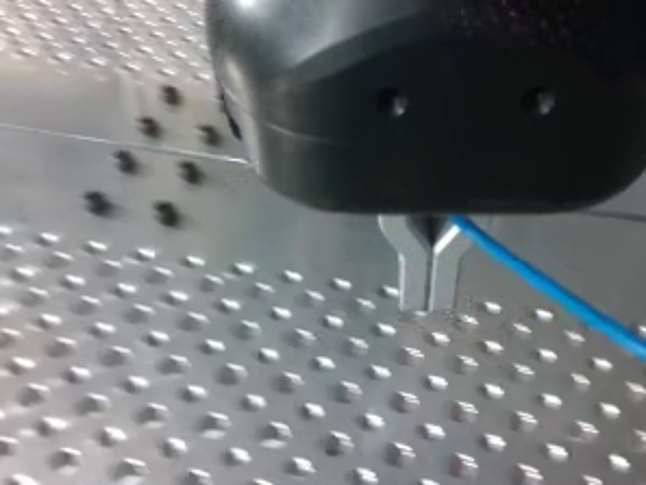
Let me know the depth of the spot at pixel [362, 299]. 10.1 inches
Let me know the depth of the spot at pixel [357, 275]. 10.5 inches
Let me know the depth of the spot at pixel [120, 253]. 10.8 inches
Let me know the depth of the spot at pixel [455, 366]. 9.2 inches
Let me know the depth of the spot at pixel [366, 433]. 8.4 inches
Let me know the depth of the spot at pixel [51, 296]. 10.1 inches
